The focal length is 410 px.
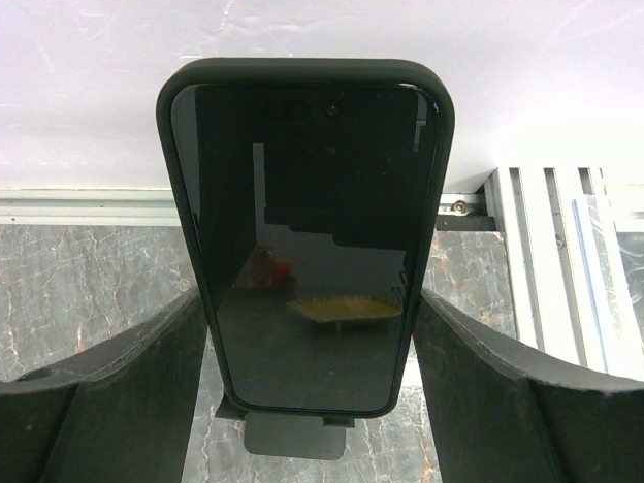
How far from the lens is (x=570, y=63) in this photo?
0.747 feet

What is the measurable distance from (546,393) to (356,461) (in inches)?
9.88

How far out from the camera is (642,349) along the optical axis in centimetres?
30.0

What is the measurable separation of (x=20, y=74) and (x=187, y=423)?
24.3cm

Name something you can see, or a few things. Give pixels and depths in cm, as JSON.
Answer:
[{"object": "flat folding stand", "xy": [283, 437], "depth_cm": 27.5}, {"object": "all-black phone", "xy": [309, 230], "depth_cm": 12.1}]

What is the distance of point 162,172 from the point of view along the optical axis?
356mm

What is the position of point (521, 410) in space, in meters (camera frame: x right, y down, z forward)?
(0.035, 0.030, 0.071)

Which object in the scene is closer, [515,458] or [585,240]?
[515,458]

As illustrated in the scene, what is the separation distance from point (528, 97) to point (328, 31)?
139 mm

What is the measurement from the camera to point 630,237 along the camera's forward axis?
0.327 m

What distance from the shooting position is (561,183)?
1.127 feet

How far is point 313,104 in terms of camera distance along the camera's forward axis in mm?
98

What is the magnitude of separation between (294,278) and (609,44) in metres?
0.217

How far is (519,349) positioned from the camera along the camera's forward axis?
3.55 inches

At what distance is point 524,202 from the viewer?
0.338 metres

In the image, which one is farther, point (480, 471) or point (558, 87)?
point (558, 87)

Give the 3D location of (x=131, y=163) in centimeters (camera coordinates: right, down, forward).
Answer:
(-16.3, -6.7, 34.2)

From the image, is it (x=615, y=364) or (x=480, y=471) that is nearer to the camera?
(x=480, y=471)
